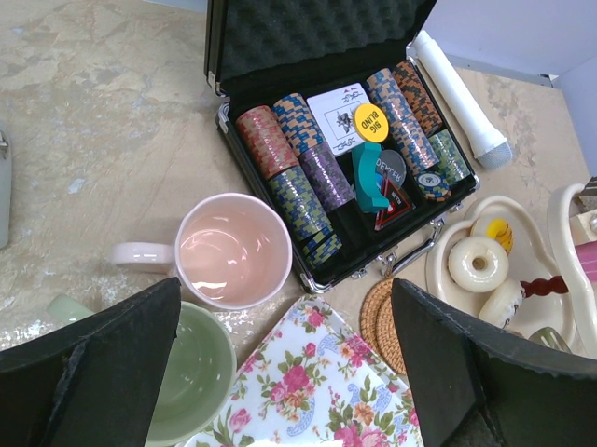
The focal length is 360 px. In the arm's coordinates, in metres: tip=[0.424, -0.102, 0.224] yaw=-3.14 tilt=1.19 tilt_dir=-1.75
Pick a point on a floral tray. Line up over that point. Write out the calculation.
Floral tray: pixel (312, 386)
Where the gripper would land: (220, 309)
Gap right in the image ≈ 0.114 m
Gap up in the image ≈ -0.062 m
Image right, in the arm's axes = (cos(yaw), sin(yaw)) = (cos(-3.14), sin(-3.14)) = (-1.000, -0.002)
Image up, in the arm's axes = (-sin(yaw), cos(yaw)) = (0.002, -1.000)
Move = gap right × image right + gap up × image up = 0.114 × (-1.000, -0.002) + (-0.062) × (0.002, -1.000) = (-0.114, 0.062) m
Goal = tip + move = (0.424, -0.102) + (-0.114, 0.062) = (0.310, -0.040) m
Distance to move = √((-0.114)² + 0.062²) = 0.130 m
Lined up to begin with (within 0.02 m)? 0.130 ≥ 0.02, so no
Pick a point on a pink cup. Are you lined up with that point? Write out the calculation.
Pink cup: pixel (230, 251)
Where the gripper would land: (220, 309)
Gap right in the image ≈ 0.023 m
Gap up in the image ≈ 0.061 m
Image right, in the arm's axes = (cos(yaw), sin(yaw)) = (cos(-3.14), sin(-3.14)) = (-1.000, -0.002)
Image up, in the arm's axes = (-sin(yaw), cos(yaw)) = (0.002, -1.000)
Move = gap right × image right + gap up × image up = 0.023 × (-1.000, -0.002) + 0.061 × (0.002, -1.000) = (-0.023, -0.061) m
Goal = tip + move = (0.424, -0.102) + (-0.023, -0.061) = (0.401, -0.163) m
Distance to move = √((-0.023)² + (-0.061)²) = 0.065 m
Lined up (within 0.02 m)? 0.065 ≥ 0.02, so no
